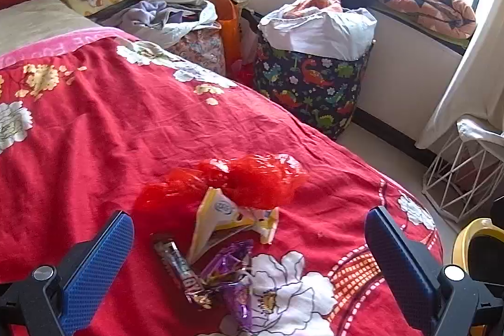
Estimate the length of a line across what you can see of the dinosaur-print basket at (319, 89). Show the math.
Actual size ≈ 50.4 cm
Edges: (254, 66), (358, 94)
Size in the image = √((358 - 254)² + (94 - 66)²) = 108 px
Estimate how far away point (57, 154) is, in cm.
27.4
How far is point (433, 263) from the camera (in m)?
0.070
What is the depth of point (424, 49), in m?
1.171
